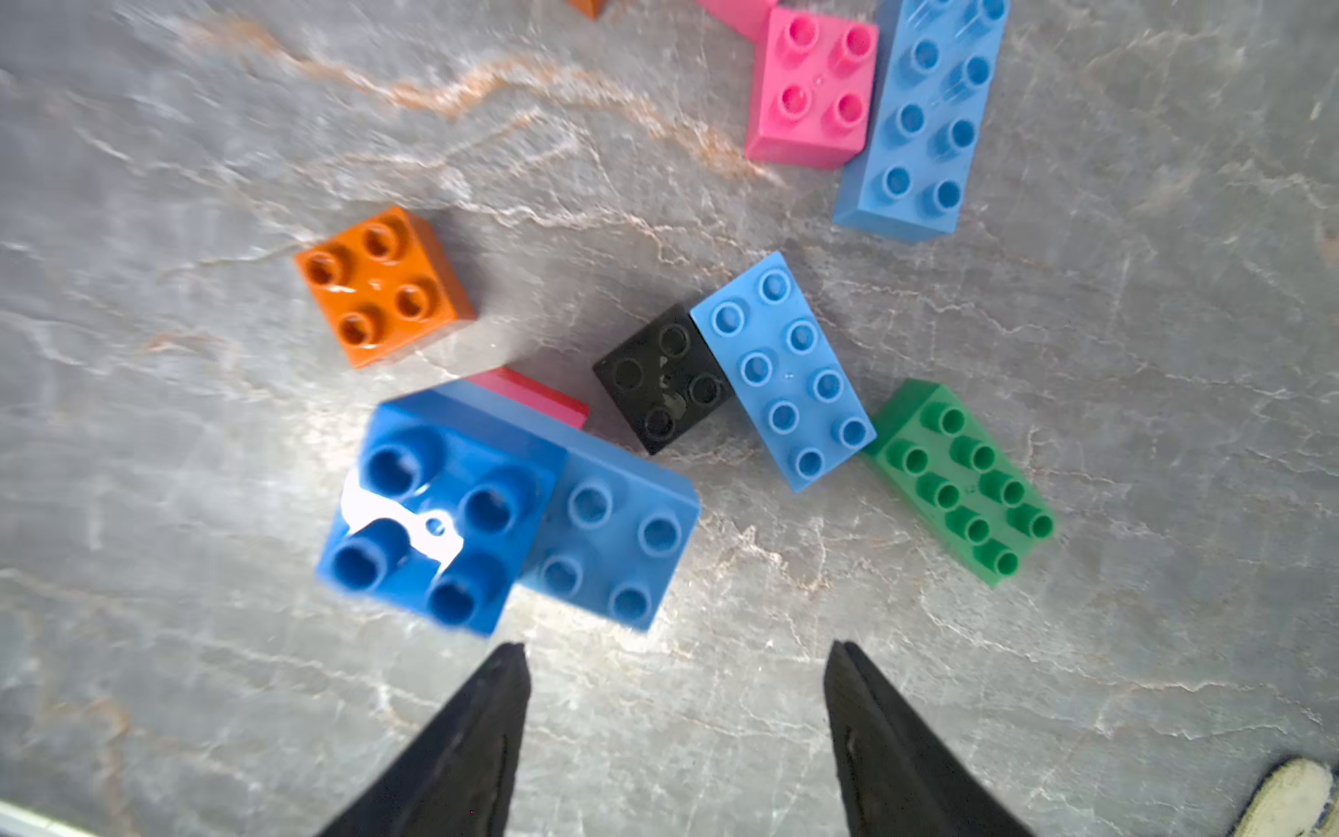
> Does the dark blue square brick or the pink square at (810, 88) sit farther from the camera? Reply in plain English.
That would be the pink square.
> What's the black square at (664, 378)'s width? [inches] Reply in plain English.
Around 1.3 inches across.
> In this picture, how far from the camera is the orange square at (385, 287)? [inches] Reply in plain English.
Roughly 5.1 inches.
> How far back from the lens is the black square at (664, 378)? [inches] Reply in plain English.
The depth is 5.5 inches.
